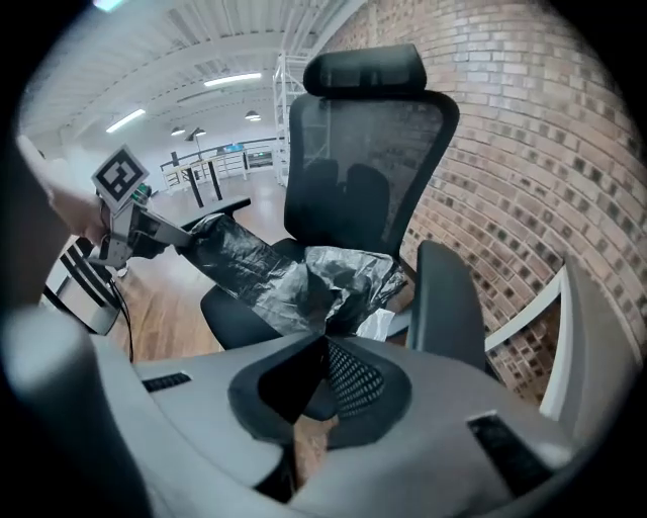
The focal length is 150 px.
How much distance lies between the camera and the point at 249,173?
12.935ft

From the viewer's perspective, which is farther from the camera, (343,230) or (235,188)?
(235,188)

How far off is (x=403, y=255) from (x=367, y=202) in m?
0.814

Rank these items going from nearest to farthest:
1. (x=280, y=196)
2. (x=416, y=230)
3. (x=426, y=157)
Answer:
(x=426, y=157) → (x=416, y=230) → (x=280, y=196)

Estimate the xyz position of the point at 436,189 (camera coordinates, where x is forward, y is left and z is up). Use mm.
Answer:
(691, -617, 357)

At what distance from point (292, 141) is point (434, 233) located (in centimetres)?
86.1

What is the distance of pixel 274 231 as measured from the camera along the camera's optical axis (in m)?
1.869

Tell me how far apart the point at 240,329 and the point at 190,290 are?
1.179m

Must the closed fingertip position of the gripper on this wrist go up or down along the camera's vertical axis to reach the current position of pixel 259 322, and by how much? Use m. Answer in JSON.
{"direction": "down", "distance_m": 0.117}

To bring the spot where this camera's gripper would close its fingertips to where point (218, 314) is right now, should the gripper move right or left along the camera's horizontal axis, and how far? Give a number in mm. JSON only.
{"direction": "left", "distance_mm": 277}

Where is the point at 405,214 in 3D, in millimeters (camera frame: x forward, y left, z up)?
(355, -209, 101)

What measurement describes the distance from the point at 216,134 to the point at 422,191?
5.304m

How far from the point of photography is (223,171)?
374.1 centimetres

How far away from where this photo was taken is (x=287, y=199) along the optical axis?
0.536 meters

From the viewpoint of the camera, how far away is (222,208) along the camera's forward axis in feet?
1.212

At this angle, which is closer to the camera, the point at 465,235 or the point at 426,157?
the point at 426,157

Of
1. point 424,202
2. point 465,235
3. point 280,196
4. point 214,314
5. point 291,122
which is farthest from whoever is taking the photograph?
point 280,196

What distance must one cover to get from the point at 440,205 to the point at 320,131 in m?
0.722

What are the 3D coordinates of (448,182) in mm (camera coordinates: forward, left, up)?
(611, -637, 369)

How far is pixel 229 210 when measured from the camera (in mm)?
390

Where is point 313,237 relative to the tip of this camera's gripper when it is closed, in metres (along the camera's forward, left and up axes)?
(0.446, 0.029, 0.117)

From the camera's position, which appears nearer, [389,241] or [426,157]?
[426,157]

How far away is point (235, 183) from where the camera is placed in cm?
341.1

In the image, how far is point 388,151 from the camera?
32.2 cm

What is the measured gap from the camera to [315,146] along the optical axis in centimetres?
41.4

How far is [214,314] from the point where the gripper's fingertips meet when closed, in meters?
0.397

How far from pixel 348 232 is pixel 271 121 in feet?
15.903
